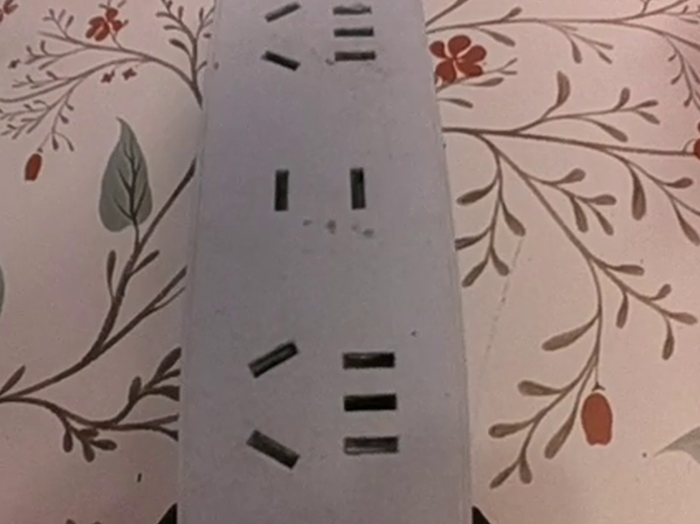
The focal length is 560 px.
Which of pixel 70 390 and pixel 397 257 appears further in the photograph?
pixel 70 390

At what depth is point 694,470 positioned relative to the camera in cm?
9.8

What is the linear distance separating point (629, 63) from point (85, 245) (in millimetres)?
147

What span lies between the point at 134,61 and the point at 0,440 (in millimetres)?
105

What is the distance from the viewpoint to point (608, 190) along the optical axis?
4.74 inches

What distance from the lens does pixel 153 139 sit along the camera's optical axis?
0.132m

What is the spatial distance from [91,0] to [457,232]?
0.134 metres

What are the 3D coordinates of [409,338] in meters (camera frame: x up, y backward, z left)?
(-0.011, -0.084, -0.009)

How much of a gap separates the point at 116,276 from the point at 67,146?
4.3 centimetres

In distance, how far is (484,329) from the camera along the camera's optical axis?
11.2cm

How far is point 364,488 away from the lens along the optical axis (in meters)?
0.076

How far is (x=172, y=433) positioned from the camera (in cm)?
10.8

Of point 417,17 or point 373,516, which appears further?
point 417,17

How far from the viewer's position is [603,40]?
5.32 inches

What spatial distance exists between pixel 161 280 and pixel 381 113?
2.39 inches

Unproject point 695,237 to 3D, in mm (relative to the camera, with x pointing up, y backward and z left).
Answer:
(5, -115, -81)

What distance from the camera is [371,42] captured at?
4.03 inches

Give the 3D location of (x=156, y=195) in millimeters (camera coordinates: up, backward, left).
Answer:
(16, -127, 46)

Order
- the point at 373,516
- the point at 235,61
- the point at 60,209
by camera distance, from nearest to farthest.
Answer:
the point at 373,516, the point at 235,61, the point at 60,209

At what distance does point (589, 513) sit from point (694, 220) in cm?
7.1

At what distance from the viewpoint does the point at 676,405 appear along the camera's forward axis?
0.339 ft

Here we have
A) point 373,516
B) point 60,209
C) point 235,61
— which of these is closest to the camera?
point 373,516

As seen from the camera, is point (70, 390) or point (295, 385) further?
point (70, 390)
